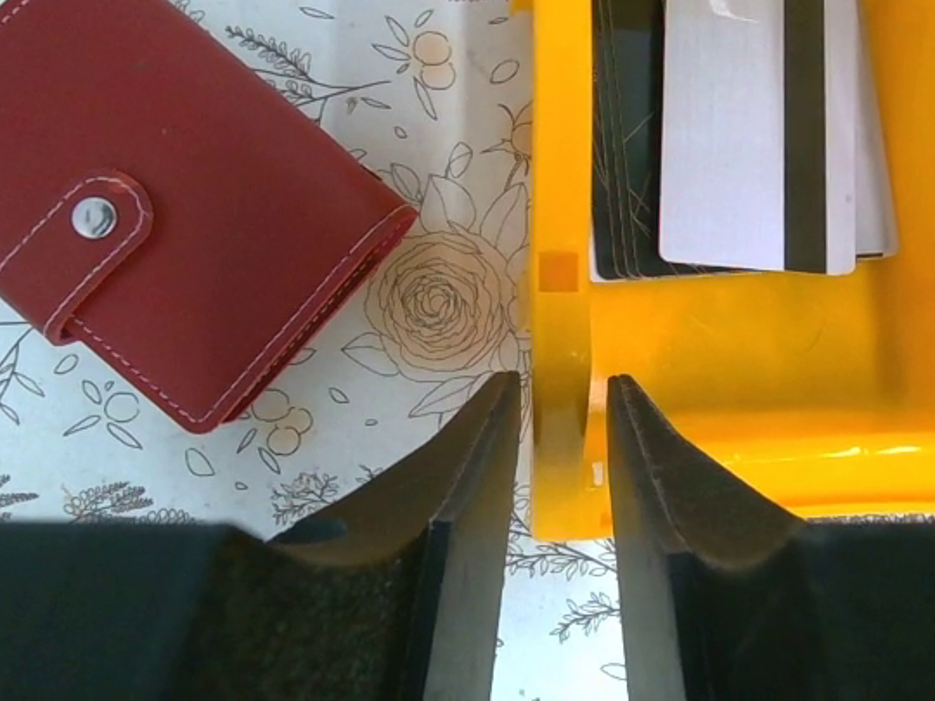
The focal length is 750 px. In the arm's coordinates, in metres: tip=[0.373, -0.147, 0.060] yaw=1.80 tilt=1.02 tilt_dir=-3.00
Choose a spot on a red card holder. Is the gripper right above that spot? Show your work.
Red card holder: at (175, 224)
Spot straight below the gripper: (564, 386)
Offset right in the image ≈ -0.089 m
Offset up in the image ≈ 0.038 m
Image right, in the arm's axes = (cos(yaw), sin(yaw)) = (cos(1.80), sin(1.80)) = (-0.227, 0.974)
Image up, in the arm's axes = (-sin(yaw), cos(yaw)) = (-0.974, -0.227)
Move = offset right × image right + offset up × image up = -0.089 × (-0.227, 0.974) + 0.038 × (-0.974, -0.227) = (-0.017, -0.095) m
Target = tip + move = (0.373, -0.147) + (-0.017, -0.095) = (0.356, -0.242) m
Distance to move = √((-0.017)² + (-0.095)²) = 0.097 m
Lined up (within 0.02 m)? 0.097 ≥ 0.02, so no
